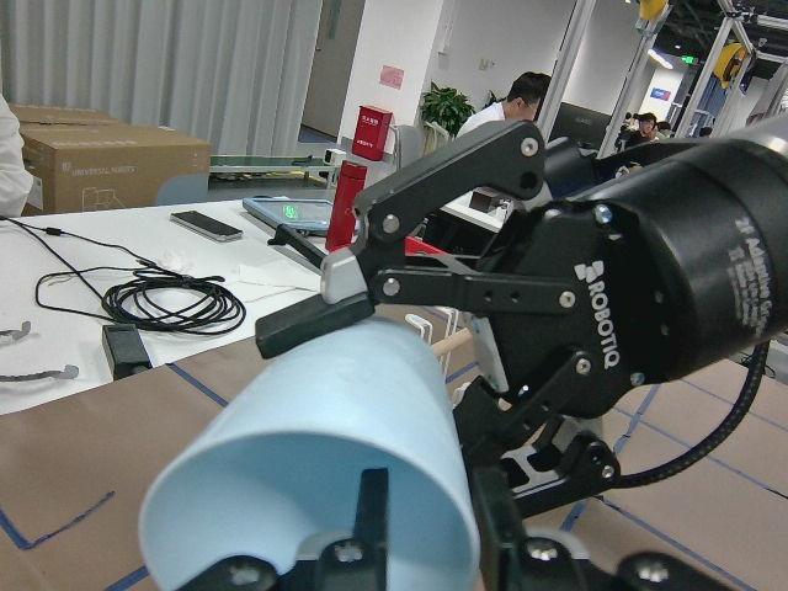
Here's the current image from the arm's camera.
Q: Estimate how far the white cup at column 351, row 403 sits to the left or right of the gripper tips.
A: left 2.4 cm
